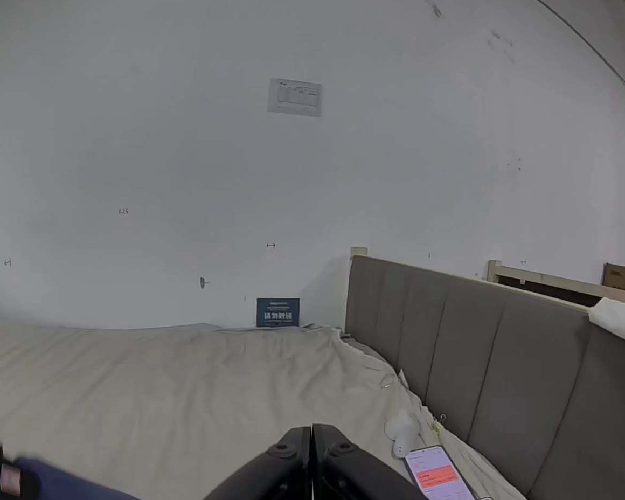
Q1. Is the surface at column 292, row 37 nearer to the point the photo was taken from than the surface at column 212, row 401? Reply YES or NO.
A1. NO.

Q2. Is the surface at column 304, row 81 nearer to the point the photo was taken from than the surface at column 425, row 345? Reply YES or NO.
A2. NO.

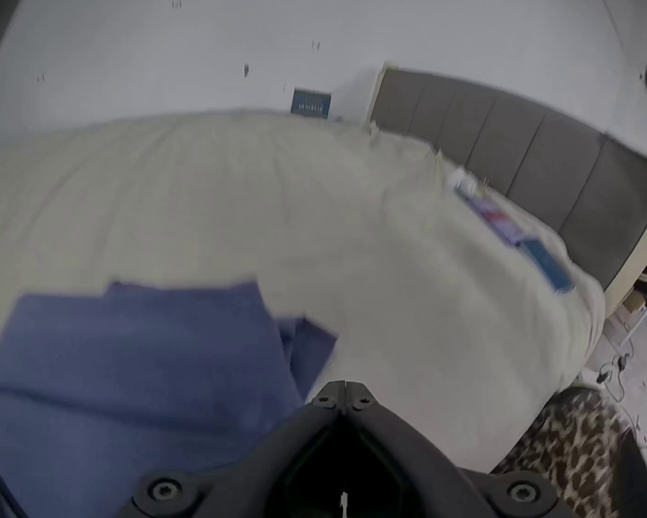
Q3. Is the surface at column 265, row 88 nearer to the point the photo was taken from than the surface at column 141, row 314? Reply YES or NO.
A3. NO.

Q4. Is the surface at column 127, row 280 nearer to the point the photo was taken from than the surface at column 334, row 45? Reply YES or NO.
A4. YES.

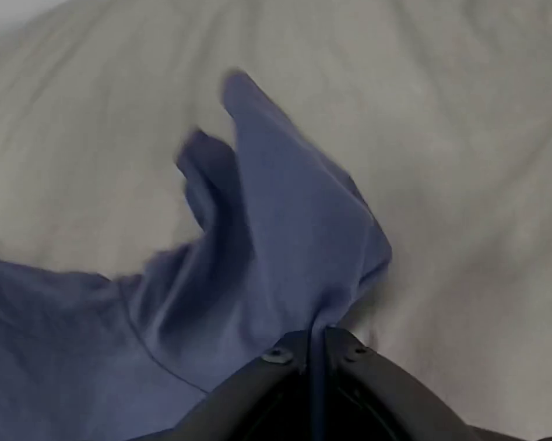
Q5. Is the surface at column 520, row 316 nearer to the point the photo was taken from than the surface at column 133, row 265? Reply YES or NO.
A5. YES.

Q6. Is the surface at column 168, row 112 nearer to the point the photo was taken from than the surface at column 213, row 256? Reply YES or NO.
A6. NO.

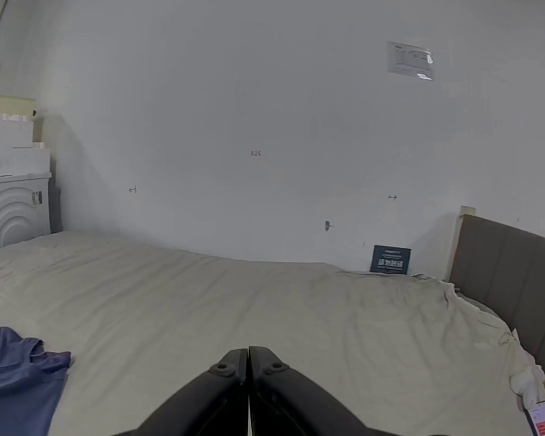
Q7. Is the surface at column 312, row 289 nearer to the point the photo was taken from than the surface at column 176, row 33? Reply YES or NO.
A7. YES.

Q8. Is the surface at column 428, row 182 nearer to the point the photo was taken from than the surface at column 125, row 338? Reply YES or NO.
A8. NO.

